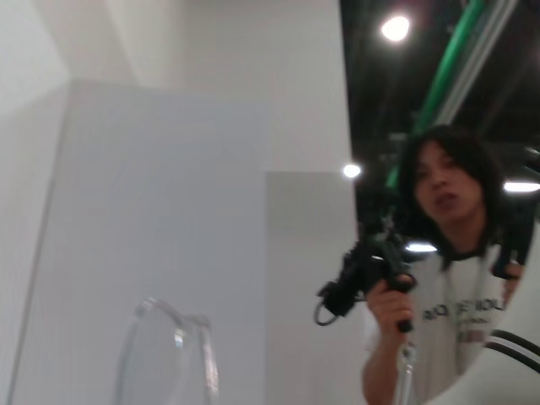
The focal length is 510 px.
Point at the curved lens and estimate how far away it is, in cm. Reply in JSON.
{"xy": [161, 355], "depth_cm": 82.4}
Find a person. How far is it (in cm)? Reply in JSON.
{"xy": [443, 279], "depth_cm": 108.8}
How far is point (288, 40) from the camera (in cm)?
269.9
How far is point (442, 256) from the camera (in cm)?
111.8
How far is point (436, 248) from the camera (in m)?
1.138
